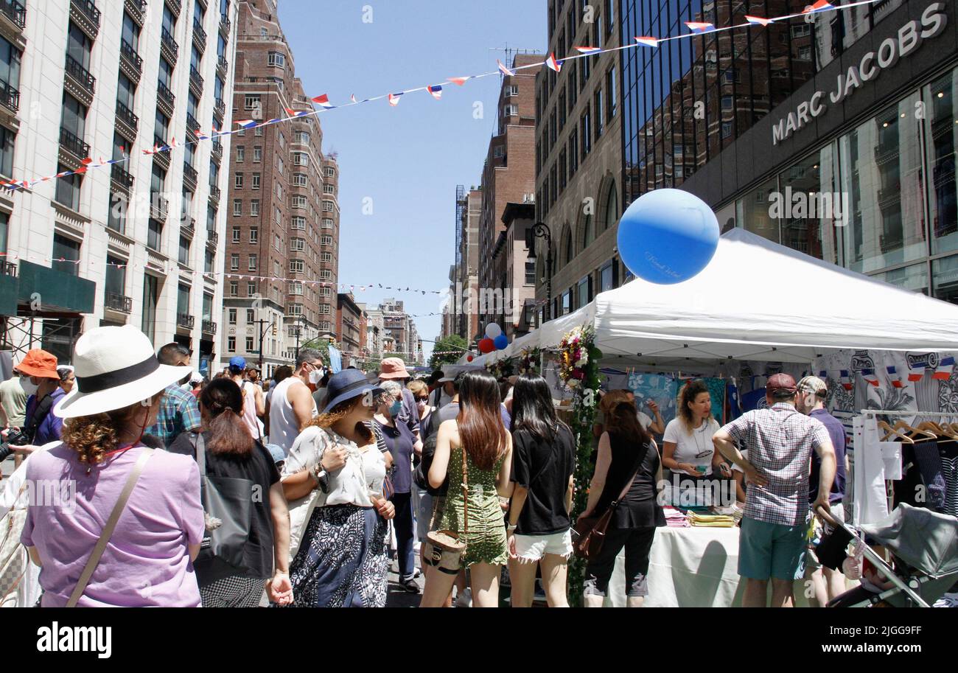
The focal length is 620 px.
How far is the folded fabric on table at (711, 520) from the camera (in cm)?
538.3
